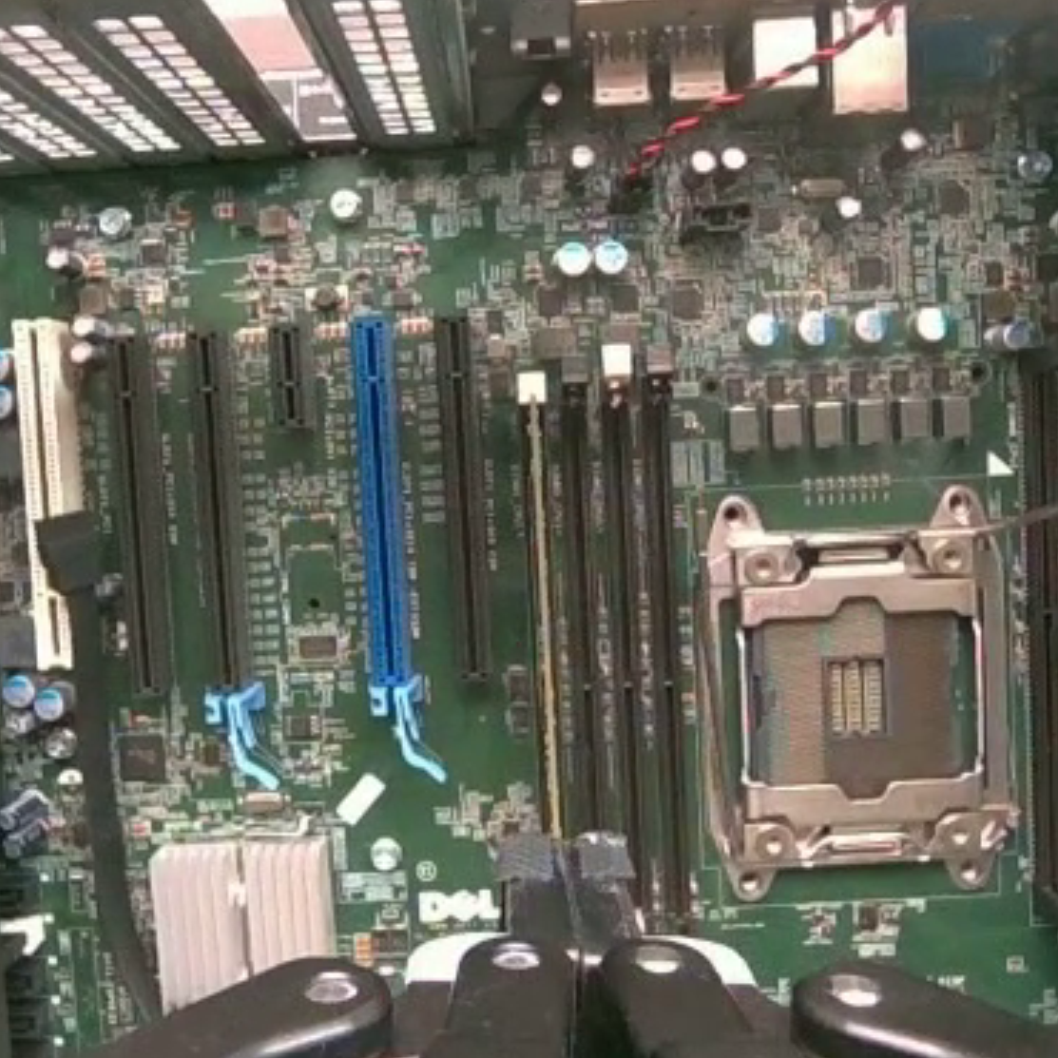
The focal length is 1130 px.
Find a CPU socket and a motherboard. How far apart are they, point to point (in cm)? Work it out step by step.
CPU socket: pixel (851, 660), depth: about 28.2 cm
Motherboard: pixel (534, 489), depth: about 28.0 cm
Difference across the image: about 9.0 cm
Depth difference = 28.2 - 28.0 = 0.2 cm
Total distance = sqrt(difference across the image^2 + depth difference^2) = sqrt(9.0^2 + 0.2^2) = 9.0 cm
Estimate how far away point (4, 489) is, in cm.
28.8
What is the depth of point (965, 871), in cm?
28.8
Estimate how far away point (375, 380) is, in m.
0.28
